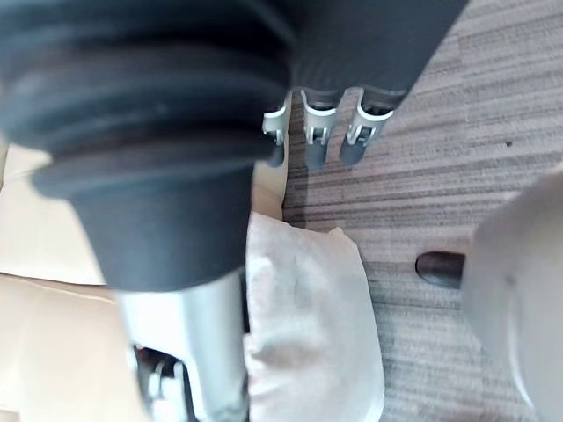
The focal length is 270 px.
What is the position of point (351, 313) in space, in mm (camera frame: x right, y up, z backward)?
(109, -130, -375)

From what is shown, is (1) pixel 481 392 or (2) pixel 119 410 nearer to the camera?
(2) pixel 119 410

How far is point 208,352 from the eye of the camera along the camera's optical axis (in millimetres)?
64

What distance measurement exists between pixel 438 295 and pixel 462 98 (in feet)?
1.33

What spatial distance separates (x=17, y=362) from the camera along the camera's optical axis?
43.8cm

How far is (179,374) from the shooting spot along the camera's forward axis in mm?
63

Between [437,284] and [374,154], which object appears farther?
[374,154]

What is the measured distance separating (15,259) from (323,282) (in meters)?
0.62

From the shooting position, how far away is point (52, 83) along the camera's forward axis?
0.04m

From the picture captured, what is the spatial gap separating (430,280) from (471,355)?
0.450 ft

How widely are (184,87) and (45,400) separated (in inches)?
21.00

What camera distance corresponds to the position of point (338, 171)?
0.64m

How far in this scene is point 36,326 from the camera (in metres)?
0.43

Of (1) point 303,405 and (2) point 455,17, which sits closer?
(2) point 455,17

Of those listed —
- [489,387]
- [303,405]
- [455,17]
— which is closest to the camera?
[455,17]

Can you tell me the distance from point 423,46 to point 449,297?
540 millimetres

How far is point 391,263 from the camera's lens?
0.55m

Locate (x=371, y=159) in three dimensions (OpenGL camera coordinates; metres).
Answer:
(0.223, 0.142, -0.608)

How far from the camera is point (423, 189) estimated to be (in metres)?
0.55

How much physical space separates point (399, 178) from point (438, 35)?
555mm

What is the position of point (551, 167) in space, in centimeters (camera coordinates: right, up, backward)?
(49.0, 9.6, -46.2)

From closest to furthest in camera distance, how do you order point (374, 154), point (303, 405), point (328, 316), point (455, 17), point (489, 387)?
point (455, 17) → point (303, 405) → point (328, 316) → point (489, 387) → point (374, 154)

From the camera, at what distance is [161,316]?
6.0 cm
